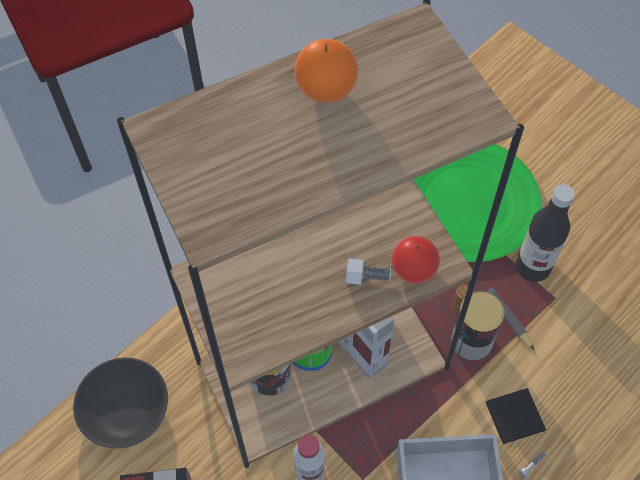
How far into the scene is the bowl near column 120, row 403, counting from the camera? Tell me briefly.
Estimated at 4.7 feet.

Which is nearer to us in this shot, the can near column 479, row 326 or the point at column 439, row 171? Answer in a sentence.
The can near column 479, row 326 sits closer.

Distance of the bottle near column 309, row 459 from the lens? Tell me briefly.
4.2 feet.

